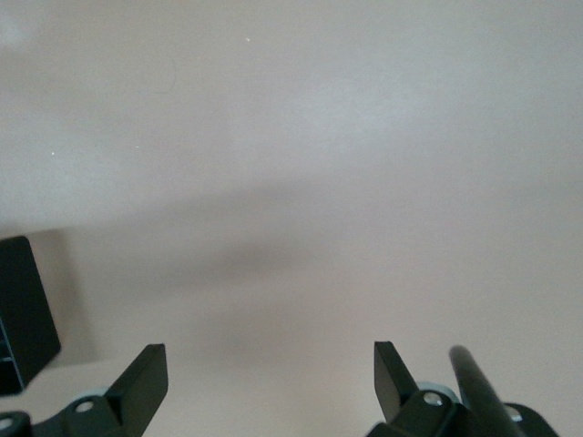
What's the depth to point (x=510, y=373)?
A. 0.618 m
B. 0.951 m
A
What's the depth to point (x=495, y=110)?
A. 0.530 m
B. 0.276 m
A
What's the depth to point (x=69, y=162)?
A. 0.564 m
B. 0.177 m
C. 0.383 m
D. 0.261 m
A
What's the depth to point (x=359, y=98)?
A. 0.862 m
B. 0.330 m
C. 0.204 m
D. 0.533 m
D
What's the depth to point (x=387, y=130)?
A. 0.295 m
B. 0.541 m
B
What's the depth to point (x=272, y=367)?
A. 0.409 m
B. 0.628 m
B
